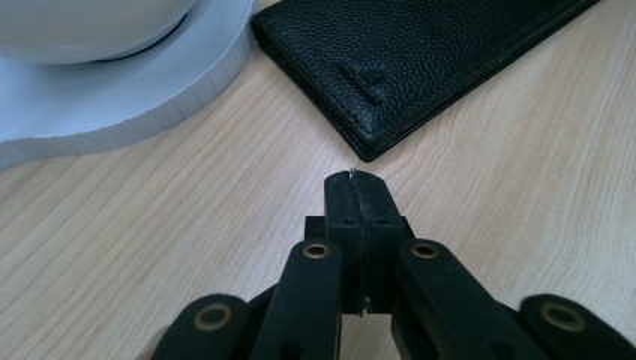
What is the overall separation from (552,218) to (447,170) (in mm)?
44

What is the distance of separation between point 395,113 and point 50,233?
151mm

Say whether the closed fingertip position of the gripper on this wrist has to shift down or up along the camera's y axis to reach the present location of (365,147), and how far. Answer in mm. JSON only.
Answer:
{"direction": "up", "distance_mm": 21}

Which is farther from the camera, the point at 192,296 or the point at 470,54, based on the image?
the point at 470,54

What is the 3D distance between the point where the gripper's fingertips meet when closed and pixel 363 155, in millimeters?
35

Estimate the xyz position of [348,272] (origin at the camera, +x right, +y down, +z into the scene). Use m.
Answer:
(0.007, 0.022, 0.079)

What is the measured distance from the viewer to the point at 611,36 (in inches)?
6.57

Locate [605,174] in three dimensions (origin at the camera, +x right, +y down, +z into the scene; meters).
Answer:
(0.121, -0.002, 0.136)

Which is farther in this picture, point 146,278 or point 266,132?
point 266,132

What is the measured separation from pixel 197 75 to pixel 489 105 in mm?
137

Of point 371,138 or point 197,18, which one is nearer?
point 371,138

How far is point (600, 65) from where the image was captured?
16.0cm

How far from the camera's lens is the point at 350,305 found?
8.0 cm

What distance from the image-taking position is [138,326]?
0.118 m

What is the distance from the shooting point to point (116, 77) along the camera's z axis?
15.1 centimetres

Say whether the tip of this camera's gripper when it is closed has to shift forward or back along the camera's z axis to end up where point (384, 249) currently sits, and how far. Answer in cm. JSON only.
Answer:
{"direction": "back", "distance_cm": 3.6}

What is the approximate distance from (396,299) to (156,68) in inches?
5.76

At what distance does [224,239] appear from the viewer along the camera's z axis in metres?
0.130

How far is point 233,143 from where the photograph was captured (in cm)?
14.8

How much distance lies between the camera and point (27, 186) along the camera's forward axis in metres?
0.143

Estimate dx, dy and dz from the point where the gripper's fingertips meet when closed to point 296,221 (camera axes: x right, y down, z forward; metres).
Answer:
(-0.019, 0.009, 0.019)

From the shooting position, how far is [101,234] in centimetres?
13.3

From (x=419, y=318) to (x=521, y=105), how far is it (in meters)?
0.129

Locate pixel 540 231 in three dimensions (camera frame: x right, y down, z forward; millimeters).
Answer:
(87, 20, 127)
